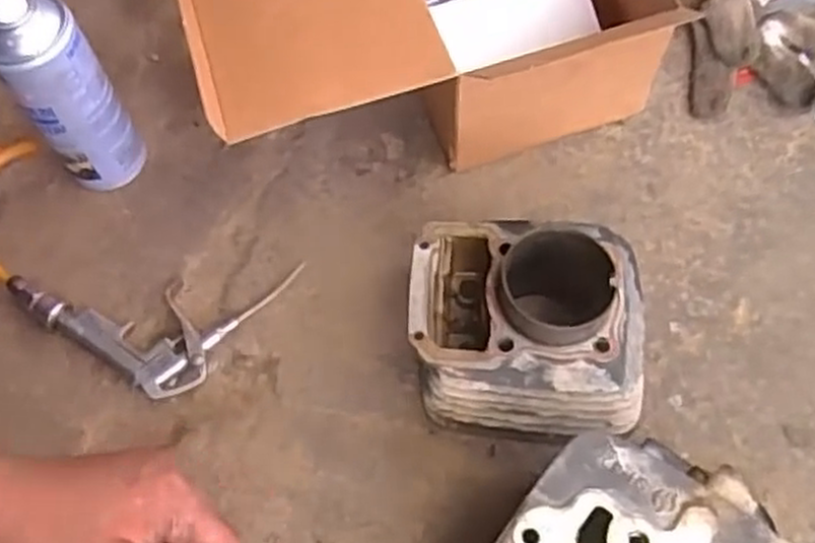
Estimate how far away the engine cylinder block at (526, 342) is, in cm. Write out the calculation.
Endpoints: (407, 328), (645, 328)
True size ≈ 15.2 cm
Size in the image = 645 - 407 = 238 px
Focal length ≈ 800 px
Distance from the camera = focal length * true size / size in the image = 800 * 15.2 / 238 = 51.1 cm
